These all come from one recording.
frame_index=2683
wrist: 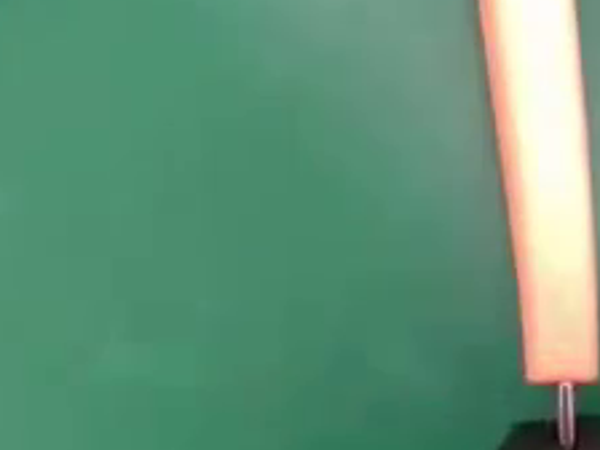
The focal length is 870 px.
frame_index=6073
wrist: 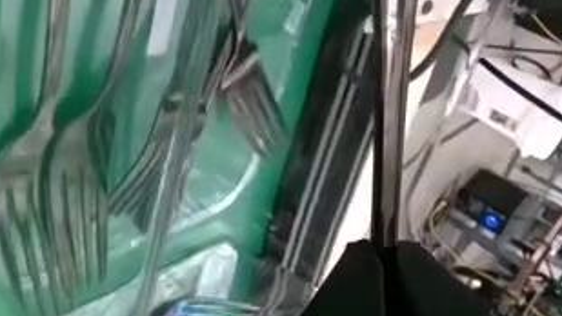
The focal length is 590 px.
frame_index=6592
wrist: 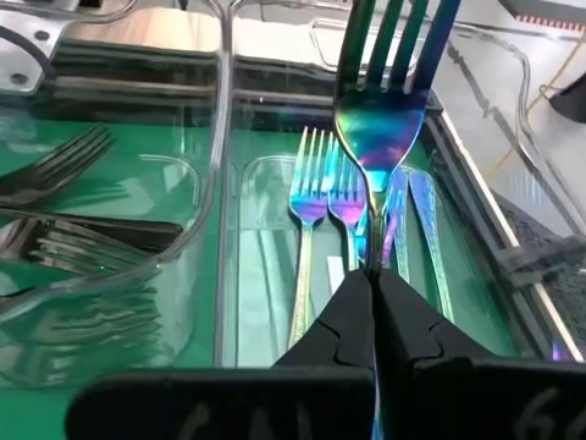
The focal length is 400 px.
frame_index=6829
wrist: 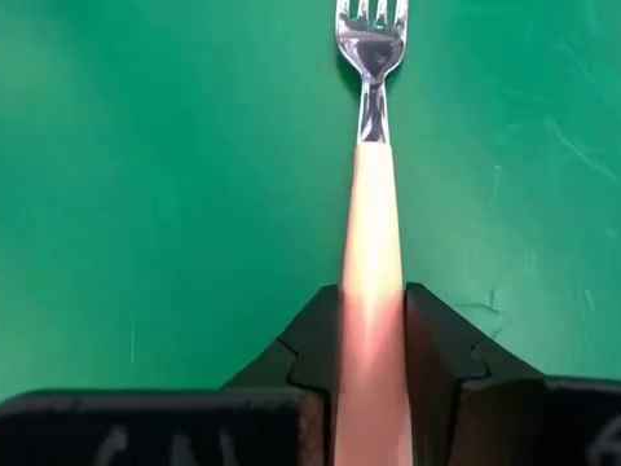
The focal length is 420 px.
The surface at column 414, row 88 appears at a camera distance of 12.9 cm.
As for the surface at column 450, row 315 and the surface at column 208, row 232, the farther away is the surface at column 208, row 232.
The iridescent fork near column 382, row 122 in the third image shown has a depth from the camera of 10.7 cm.
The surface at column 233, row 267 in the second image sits 36.0 cm from the camera.
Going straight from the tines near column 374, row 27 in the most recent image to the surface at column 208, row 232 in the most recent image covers 8.0 cm.
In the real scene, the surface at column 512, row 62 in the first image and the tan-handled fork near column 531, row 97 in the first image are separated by 0.5 cm, point to point.
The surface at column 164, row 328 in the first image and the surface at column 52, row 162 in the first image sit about 2.9 cm from each other.
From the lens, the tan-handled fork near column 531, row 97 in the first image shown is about 10.1 cm away.
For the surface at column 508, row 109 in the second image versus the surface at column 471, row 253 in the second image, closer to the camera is the surface at column 508, row 109 in the second image.
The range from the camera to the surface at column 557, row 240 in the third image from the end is 463.2 cm.
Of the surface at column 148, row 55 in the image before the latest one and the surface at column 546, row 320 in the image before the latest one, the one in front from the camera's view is the surface at column 546, row 320 in the image before the latest one.
